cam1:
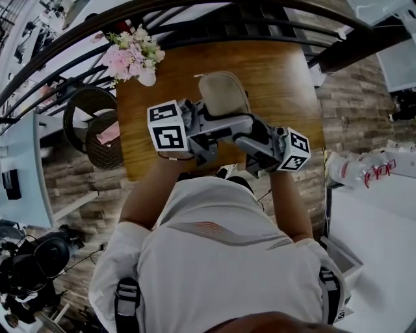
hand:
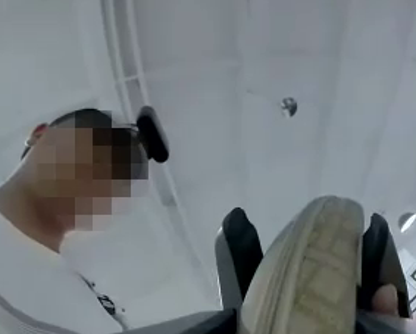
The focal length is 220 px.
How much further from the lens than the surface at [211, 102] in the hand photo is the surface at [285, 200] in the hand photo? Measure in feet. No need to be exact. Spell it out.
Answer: three feet
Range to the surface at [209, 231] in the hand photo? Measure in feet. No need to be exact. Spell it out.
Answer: eleven feet
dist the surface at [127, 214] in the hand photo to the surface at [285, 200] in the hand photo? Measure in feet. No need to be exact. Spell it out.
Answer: eight feet
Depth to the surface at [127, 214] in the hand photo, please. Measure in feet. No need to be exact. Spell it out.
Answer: ten feet
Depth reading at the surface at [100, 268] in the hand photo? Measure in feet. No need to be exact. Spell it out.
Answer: ten feet
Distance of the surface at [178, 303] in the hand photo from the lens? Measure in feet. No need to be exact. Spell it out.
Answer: thirteen feet
